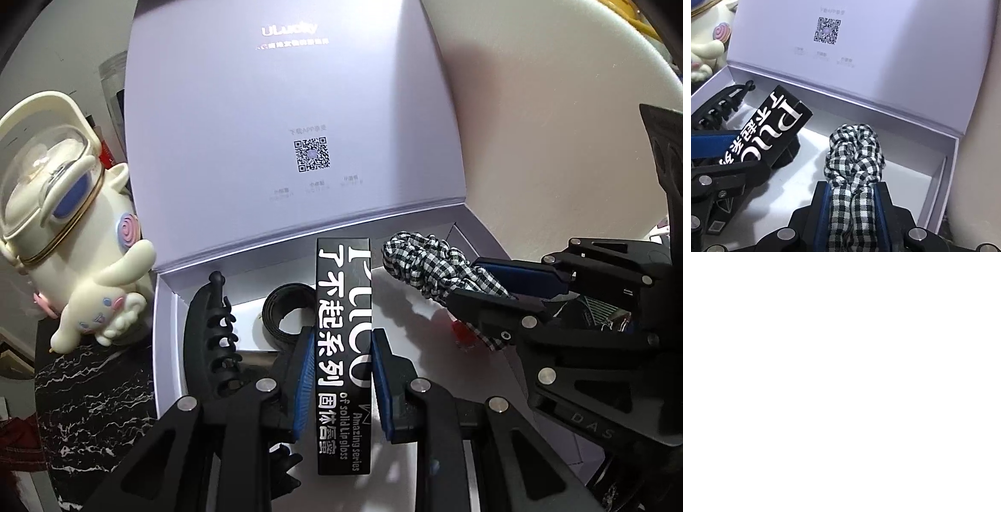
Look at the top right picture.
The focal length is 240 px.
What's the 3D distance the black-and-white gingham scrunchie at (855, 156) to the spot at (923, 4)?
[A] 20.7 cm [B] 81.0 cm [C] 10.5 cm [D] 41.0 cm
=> C
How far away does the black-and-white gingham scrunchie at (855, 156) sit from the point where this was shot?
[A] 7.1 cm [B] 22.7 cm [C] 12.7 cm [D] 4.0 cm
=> C
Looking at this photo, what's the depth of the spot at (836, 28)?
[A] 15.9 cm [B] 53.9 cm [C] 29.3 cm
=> A
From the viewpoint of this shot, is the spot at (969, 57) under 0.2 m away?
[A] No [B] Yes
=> B
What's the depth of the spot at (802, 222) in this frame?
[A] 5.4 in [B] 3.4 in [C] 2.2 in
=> B
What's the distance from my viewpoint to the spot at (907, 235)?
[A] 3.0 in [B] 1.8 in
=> A
